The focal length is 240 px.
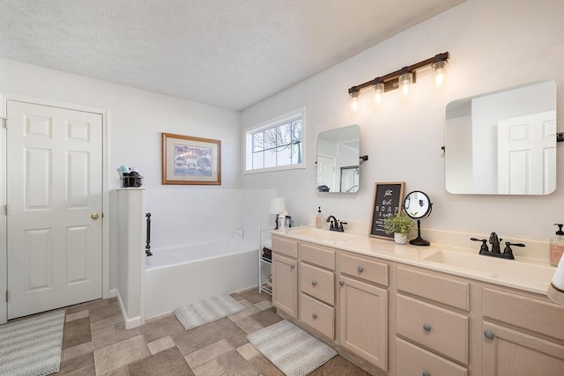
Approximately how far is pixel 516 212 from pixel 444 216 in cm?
38

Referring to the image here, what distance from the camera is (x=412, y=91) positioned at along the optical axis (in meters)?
1.91

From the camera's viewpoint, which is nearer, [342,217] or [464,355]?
[464,355]

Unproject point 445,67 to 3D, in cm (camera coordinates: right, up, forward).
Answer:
(117, 87, 173)

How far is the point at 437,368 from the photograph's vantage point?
1276mm

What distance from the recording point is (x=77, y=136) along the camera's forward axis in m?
2.69

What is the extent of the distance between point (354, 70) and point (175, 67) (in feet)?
5.99

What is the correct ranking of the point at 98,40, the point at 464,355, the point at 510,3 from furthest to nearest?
the point at 98,40
the point at 510,3
the point at 464,355

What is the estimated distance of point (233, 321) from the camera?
7.52ft

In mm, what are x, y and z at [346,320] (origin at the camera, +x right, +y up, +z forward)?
(463, -952, 1729)

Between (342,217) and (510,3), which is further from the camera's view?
(342,217)

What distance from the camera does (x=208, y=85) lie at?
2.98 meters

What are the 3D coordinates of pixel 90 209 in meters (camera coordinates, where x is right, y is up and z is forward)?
(-2.18, -0.24, 2.75)

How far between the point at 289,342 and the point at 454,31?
2.64m

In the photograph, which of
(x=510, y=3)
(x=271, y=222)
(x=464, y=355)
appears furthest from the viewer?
(x=271, y=222)

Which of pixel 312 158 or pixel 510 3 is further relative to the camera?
pixel 312 158

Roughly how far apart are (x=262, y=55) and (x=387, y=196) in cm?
173

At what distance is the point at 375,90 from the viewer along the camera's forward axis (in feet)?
6.79

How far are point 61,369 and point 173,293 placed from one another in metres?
0.93

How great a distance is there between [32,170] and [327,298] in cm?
311

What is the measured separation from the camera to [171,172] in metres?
3.33

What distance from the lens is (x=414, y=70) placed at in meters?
1.88

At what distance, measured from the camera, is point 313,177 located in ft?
9.00
